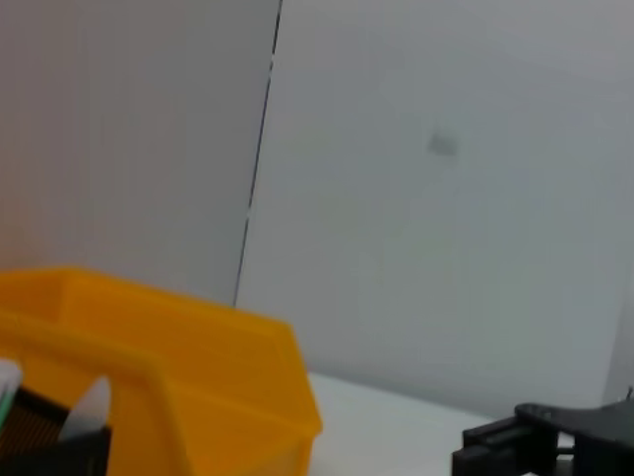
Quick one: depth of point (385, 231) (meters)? 0.855 meters
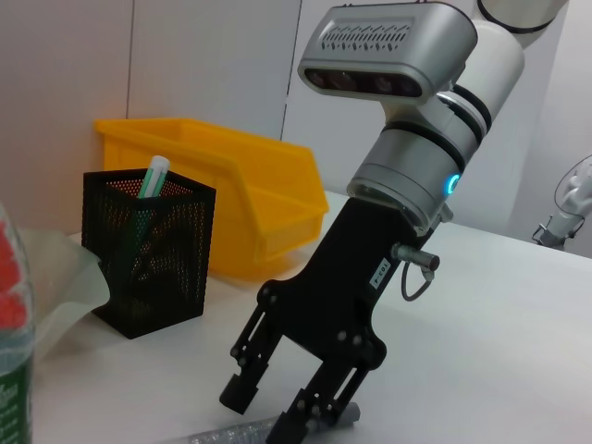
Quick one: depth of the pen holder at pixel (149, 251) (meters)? 0.407 meters
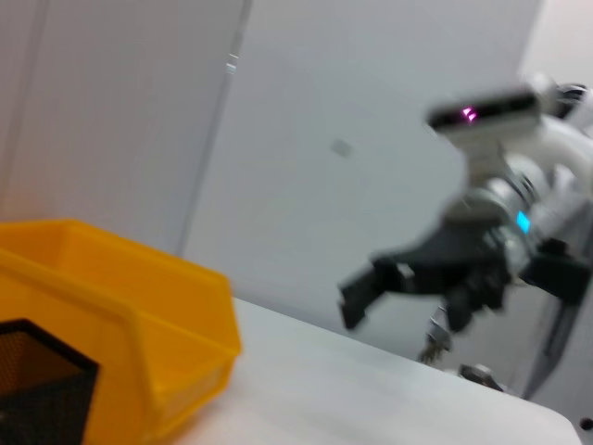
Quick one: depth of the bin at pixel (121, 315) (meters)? 0.392 meters
